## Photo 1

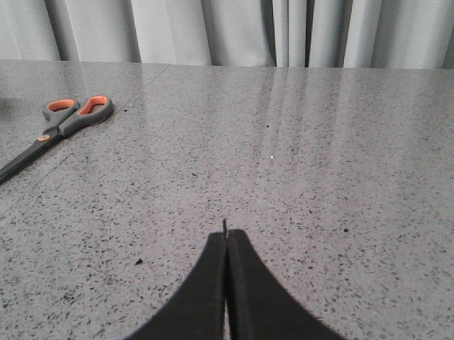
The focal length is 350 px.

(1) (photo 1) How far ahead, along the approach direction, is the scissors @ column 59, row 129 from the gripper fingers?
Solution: 25.2 cm.
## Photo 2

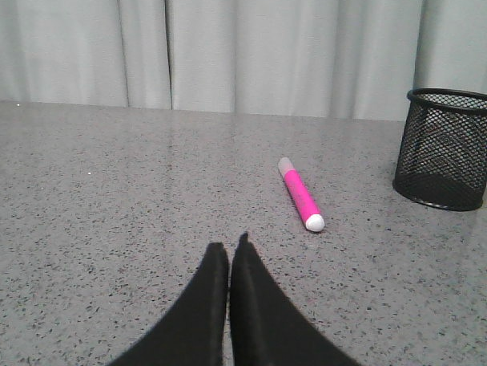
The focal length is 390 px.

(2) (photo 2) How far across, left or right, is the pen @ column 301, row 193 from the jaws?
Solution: Right 6.6 cm.
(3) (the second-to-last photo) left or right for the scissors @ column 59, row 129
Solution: Left.
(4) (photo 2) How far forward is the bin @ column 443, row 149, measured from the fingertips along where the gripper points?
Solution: 23.5 cm.
